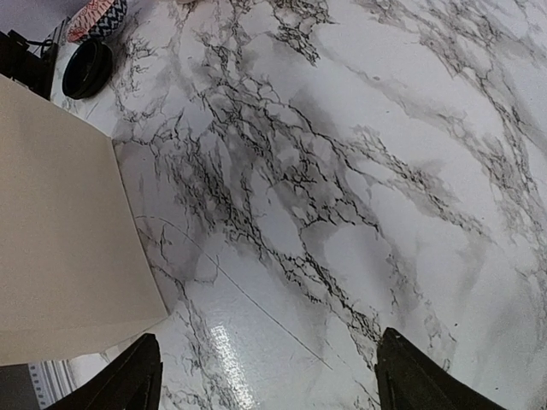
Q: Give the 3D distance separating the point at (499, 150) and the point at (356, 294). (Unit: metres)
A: ~0.152m
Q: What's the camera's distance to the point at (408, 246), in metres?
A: ~0.180m
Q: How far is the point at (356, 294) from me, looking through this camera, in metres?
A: ~0.184m
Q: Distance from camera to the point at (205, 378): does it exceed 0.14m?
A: yes
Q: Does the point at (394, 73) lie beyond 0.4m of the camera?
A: no
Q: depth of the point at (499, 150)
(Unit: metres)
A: ~0.170m
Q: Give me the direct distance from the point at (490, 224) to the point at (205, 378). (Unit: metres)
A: ~0.241m
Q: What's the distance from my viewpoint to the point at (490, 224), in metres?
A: ~0.163m
